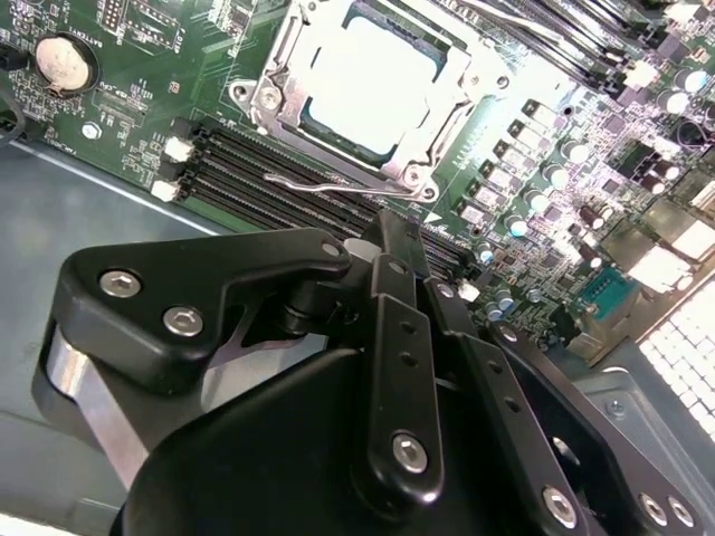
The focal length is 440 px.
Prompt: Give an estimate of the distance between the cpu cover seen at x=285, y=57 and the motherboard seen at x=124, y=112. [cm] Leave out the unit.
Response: 7.6

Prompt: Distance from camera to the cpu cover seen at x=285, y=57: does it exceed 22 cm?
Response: No.

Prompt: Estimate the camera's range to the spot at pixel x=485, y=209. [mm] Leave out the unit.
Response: 211

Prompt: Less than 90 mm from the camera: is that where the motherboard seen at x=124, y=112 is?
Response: No.

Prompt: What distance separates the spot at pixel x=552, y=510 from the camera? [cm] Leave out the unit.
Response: 6.3

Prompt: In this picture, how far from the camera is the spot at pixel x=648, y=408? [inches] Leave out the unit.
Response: 7.2

